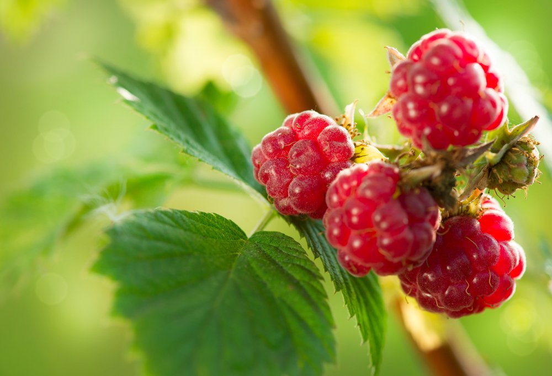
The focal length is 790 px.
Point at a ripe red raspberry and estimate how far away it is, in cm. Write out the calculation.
Position in the image: (469, 264)
Opposite edges: (422, 306), (512, 226)
Apparent size = sqrt((512 - 422)^2 + (306 - 226)^2) = 120 px
Actual size: about 1.8 cm
Depth = focal length * actual size / apparent size = 790 * 1.8 / 120 = 11.8 cm
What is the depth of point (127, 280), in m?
0.10
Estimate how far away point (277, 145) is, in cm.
11.9
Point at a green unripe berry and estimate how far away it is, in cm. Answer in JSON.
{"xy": [516, 167], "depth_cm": 10.9}
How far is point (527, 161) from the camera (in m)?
0.11
